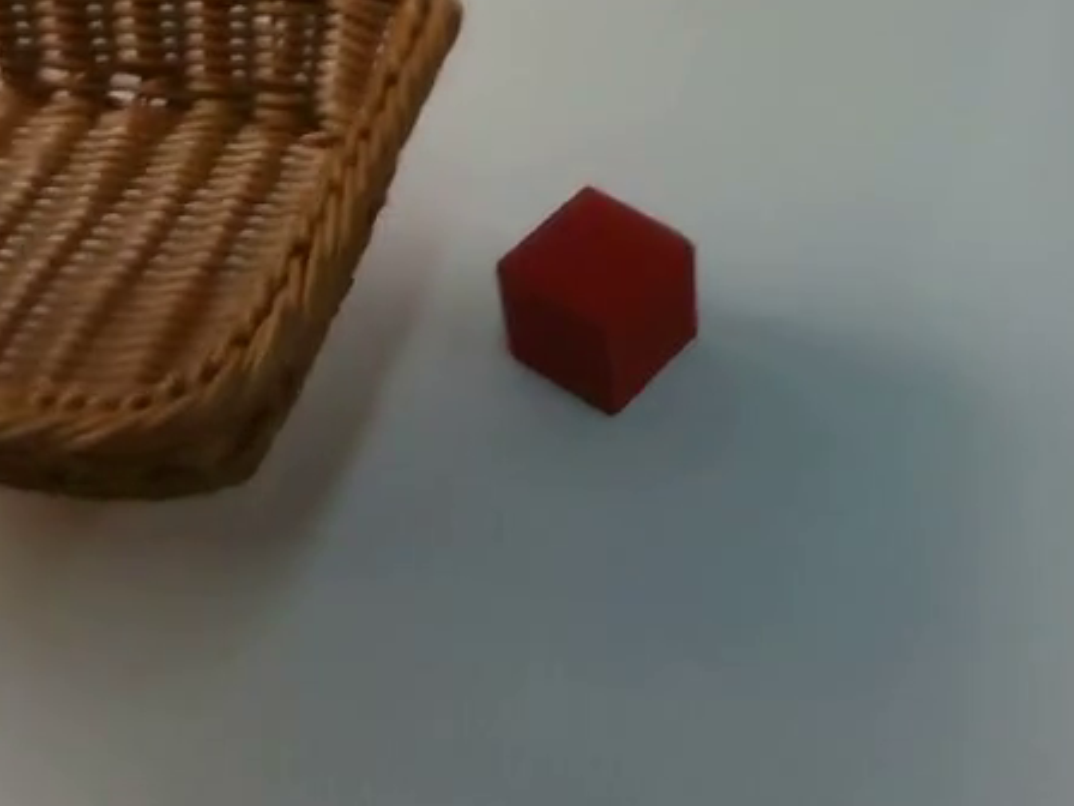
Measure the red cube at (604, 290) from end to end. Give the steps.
Actual span ≈ 7.2 cm
Opposite edges: (530, 368), (665, 226)
Span in the image = √((665 − 530)² + (368 − 226)²) = 196 px
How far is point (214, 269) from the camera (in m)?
0.486
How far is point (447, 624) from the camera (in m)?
0.463
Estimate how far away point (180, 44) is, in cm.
52.1
